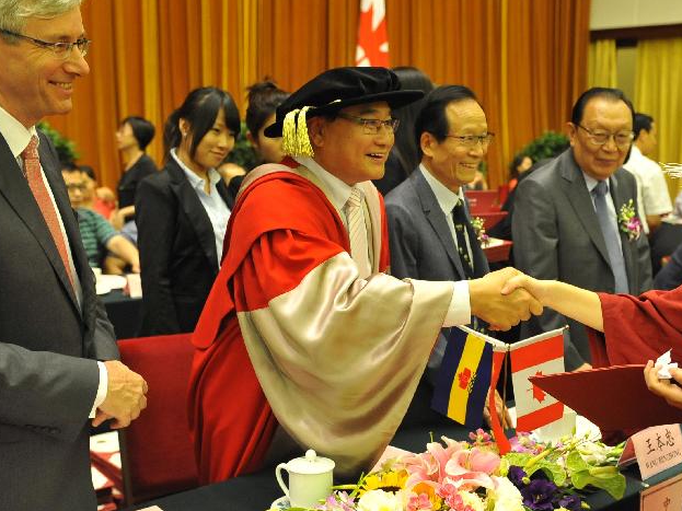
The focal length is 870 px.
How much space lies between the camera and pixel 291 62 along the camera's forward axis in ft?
27.3

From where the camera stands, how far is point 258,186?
6.40 ft

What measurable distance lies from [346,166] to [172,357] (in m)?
0.70

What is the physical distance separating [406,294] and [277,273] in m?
0.27

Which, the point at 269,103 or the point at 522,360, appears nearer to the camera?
the point at 522,360

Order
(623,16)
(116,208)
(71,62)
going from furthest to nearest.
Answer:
(623,16) → (116,208) → (71,62)

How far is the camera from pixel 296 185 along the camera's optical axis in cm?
196

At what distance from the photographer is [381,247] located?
2.23 meters

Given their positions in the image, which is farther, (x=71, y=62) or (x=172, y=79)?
(x=172, y=79)

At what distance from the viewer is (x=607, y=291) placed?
304cm

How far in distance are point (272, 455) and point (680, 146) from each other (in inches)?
341

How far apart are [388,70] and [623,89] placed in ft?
29.2

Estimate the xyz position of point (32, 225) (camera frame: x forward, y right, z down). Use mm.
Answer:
(1630, -569, -54)

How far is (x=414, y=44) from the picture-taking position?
30.5ft

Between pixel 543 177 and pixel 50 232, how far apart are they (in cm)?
190

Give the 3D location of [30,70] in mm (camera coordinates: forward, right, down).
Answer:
(1645, -577, -344)

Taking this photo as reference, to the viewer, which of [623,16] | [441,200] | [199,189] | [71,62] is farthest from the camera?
[623,16]

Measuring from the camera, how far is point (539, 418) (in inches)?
72.4

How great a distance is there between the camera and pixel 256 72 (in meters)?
8.02

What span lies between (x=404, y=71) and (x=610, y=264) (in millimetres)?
988

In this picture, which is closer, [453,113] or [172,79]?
[453,113]

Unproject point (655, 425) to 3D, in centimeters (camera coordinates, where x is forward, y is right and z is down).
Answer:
(165, 61, 33)

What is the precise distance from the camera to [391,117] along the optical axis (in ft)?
6.82
